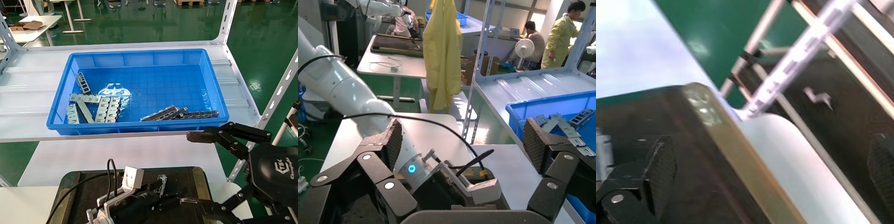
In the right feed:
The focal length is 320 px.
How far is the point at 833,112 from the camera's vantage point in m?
1.297

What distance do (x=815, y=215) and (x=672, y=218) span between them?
212 millimetres

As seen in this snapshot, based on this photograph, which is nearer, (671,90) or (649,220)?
(649,220)

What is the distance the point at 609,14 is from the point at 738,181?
432 mm

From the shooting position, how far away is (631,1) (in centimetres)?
65.7

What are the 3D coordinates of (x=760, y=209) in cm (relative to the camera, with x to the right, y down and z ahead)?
(1.6, 10.3, 32.9)

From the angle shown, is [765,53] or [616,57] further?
[765,53]

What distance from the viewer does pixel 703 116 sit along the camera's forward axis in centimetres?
37.6

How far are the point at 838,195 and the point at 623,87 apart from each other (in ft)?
1.207

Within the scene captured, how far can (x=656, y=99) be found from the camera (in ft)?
1.201

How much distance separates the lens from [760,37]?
118.5cm

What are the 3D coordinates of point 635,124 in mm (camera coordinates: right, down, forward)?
(-114, 13, 334)

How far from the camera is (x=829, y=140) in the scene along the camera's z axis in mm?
1172

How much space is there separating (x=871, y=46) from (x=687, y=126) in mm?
680

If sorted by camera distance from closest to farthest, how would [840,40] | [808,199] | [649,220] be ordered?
[649,220]
[808,199]
[840,40]

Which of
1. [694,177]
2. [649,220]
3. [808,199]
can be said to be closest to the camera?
[649,220]

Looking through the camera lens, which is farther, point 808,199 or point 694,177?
point 808,199

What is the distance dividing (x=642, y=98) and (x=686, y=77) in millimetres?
247

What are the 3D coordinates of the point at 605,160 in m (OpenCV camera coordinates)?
(-0.124, 0.043, 0.284)

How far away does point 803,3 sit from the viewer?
968 mm

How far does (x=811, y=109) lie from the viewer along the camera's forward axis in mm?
1238

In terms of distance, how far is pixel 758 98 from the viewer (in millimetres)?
539

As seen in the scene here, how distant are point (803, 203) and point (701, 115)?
0.183 meters
